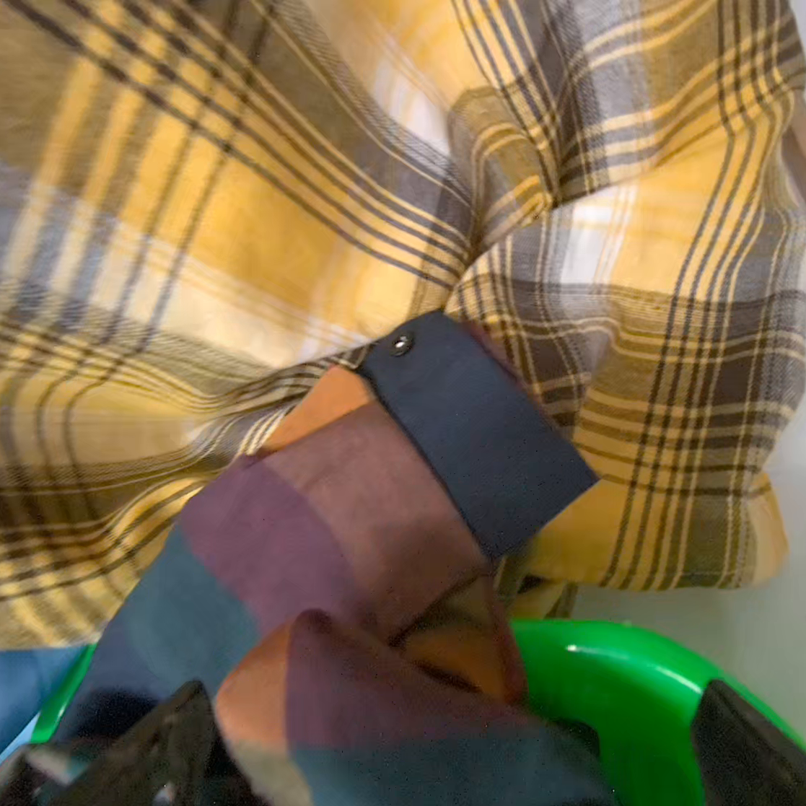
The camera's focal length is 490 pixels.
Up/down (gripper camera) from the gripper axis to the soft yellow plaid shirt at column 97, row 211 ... up
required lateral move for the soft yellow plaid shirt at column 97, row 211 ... left
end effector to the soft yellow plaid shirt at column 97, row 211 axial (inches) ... 4.0
